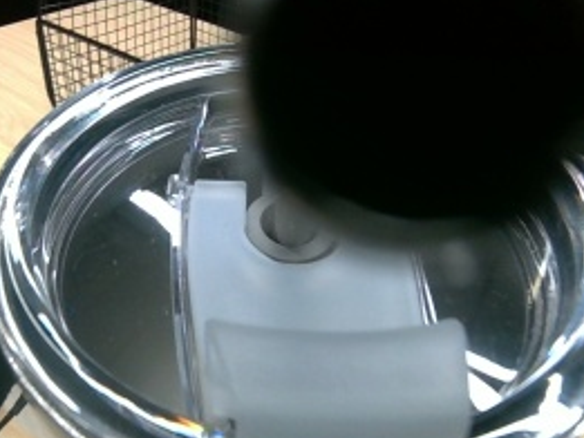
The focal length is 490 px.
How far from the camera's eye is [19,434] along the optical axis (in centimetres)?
22.8

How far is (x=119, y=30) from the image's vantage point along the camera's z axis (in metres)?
0.63

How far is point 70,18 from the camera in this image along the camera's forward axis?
64.3cm

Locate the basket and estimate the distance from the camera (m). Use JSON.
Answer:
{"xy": [117, 12], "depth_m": 0.685}

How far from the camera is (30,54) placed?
21.33 inches

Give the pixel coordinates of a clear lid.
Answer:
[296,305]

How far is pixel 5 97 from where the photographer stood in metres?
0.46
